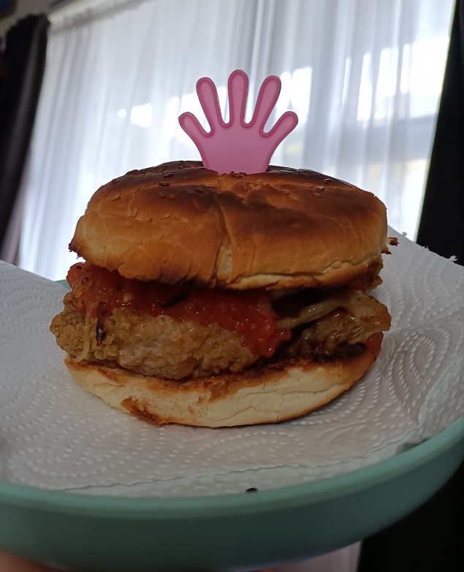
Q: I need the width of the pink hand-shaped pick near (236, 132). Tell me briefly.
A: Around 3.9 cm across.
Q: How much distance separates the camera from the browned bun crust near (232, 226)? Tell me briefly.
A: 19.9 cm or so.
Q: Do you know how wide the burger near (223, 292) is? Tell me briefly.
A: Best guess: 10.8 cm.
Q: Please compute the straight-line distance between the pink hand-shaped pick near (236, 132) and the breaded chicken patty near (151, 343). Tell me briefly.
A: 8.4 cm
